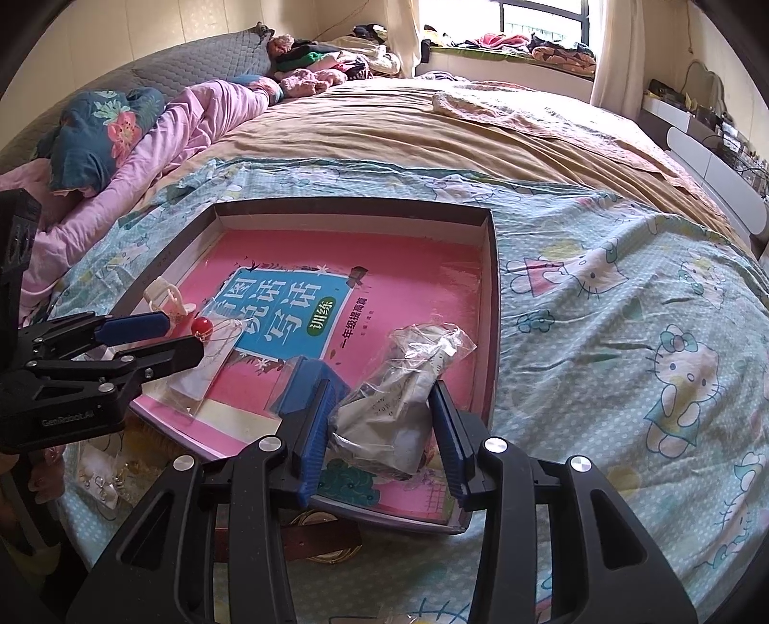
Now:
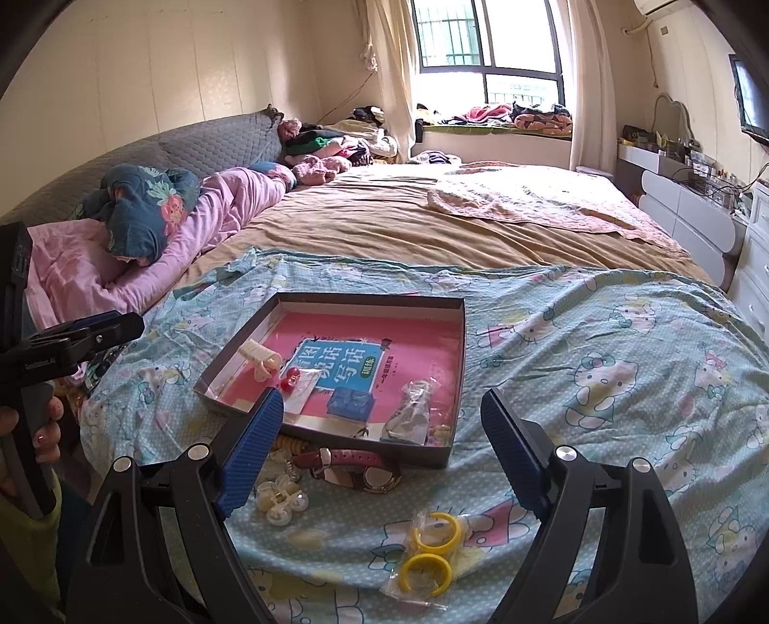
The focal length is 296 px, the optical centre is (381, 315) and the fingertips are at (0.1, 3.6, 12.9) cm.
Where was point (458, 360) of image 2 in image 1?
[481, 311]
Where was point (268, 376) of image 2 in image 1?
[172, 326]
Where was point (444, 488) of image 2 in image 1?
[439, 570]
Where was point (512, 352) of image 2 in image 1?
[567, 307]
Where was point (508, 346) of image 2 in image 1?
[562, 297]
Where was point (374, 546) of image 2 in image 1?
out of view
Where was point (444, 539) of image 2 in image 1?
out of view
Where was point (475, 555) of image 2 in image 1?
out of view
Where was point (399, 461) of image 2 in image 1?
[360, 524]
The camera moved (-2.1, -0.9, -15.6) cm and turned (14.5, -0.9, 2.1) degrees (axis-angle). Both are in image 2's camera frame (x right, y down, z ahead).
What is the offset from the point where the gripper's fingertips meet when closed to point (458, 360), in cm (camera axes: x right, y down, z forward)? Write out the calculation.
Same point in image 1: (481, 311)
Lens distortion: small
Without the rotation = (481, 311) rotated by (-14.5, 0.9, -2.1) degrees = (490, 384)
Disparity in x = 490 - 458 = 32 px
Pixels from centre = 490 - 381 = 109 px
Depth = (focal length * move right - pixels from centre * move ahead) / disparity = (296 * (-2.1) - 109 * (-15.6)) / 32 = (-621.6 - (-1700.4)) / 32 = 1078.8 / 32 = 33.7 cm
Right of the camera ≈ 9.0 cm
Down from the camera ≈ 5.3 cm
From the fingertips = (right, down, depth) - fingertips = (9.0, 5.3, 33.7) - (0.1, 3.6, 12.9) = (8.9, 1.7, 20.8) cm
Between the fingers? no
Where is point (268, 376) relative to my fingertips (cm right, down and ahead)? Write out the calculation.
Same point in image 1: (172, 326)
Lens distortion: too large to triangulate
Estimated depth ≈ 33.9 cm
Right of the camera ≈ -14.0 cm
Down from the camera ≈ 7.4 cm
From the fingertips = (right, down, depth) - fingertips = (-14.0, 7.4, 33.9) - (0.1, 3.6, 12.9) = (-14.1, 3.8, 21.0) cm
Between the fingers? no
